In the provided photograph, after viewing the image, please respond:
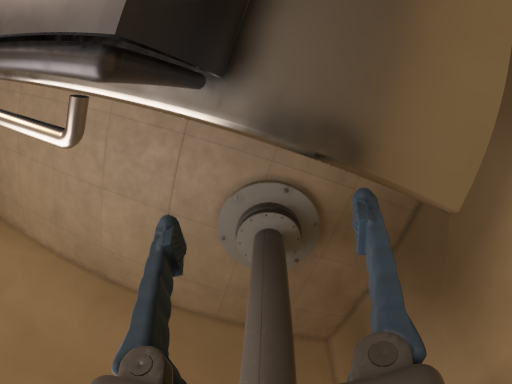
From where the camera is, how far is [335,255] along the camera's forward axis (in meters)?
1.366

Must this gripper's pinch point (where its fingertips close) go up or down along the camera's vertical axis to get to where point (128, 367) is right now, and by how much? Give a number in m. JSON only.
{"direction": "down", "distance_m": 0.038}

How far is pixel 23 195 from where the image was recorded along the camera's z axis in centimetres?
133.7

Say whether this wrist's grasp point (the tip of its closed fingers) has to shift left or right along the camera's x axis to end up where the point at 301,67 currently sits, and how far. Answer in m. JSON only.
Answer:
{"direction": "right", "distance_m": 0.061}

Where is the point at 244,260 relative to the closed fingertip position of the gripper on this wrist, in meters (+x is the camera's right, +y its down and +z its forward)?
(-0.071, 0.362, 1.170)

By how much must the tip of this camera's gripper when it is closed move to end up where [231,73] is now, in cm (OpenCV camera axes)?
(-4.3, -19.7, 16.2)

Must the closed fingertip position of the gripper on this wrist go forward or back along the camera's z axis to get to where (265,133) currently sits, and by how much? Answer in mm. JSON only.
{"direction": "forward", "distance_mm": 195}

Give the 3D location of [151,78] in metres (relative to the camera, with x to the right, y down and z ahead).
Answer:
(-0.073, -0.079, 0.150)

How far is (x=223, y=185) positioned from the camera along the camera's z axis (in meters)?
1.237

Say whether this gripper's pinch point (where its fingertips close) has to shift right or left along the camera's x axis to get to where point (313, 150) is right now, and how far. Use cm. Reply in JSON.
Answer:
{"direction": "right", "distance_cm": 8.3}

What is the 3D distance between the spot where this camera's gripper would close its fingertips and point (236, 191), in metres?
1.045

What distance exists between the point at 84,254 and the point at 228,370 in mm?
1291

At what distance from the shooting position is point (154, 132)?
114.9 cm

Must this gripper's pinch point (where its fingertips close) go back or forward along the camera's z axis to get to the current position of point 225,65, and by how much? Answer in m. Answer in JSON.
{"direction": "forward", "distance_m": 0.150}

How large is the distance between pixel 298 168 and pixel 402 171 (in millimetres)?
815

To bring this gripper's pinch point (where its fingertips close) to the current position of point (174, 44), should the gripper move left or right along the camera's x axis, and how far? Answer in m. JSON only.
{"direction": "left", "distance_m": 0.063}

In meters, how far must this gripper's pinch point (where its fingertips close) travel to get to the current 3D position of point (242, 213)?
1.069

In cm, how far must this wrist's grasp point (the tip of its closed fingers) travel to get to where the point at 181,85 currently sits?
15.5

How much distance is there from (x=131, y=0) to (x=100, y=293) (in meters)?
1.866

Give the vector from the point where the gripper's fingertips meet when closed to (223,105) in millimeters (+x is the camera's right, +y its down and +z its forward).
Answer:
(-56, -152, 181)
